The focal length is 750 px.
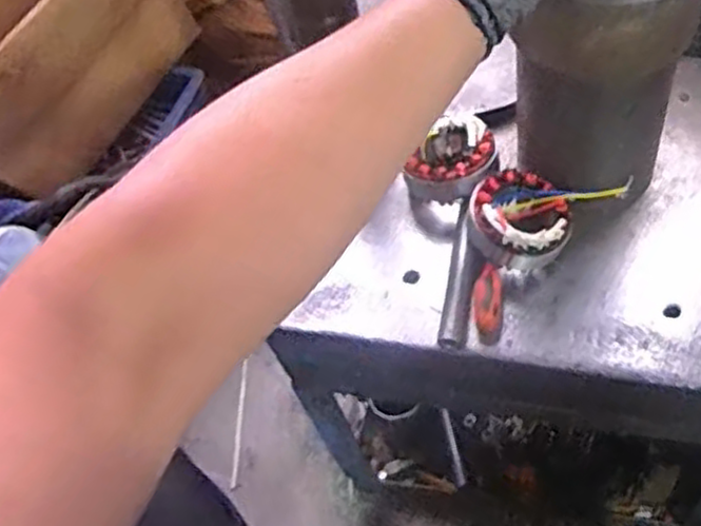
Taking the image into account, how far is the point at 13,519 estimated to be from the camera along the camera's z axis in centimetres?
29.0

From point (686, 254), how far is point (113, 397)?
0.488 m

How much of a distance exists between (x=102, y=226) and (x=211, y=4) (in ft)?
3.073

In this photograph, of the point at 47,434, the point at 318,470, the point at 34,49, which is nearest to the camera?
the point at 47,434

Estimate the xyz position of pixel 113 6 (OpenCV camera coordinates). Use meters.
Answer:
(-0.259, -0.299, 0.948)

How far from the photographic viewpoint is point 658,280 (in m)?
0.611

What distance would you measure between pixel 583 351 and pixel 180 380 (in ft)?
1.173

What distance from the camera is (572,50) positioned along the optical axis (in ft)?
1.564

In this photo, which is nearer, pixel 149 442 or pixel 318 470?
pixel 149 442

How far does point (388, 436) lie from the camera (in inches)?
41.68

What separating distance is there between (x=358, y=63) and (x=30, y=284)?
0.167 m

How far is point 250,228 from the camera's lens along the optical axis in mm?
344

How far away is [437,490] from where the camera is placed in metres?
0.986

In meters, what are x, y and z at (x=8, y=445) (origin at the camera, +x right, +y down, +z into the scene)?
(-0.109, 0.060, 0.296)

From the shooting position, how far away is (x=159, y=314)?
1.072 ft

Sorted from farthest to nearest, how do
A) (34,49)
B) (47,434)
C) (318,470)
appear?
(318,470)
(34,49)
(47,434)

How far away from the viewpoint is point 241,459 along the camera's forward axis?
1089 millimetres

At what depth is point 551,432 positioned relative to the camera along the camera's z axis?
36.35 inches

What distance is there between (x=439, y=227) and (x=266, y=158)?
0.375 m

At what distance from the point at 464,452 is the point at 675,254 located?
0.446m

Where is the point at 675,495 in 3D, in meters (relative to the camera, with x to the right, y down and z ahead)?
(0.392, 0.285, 0.863)
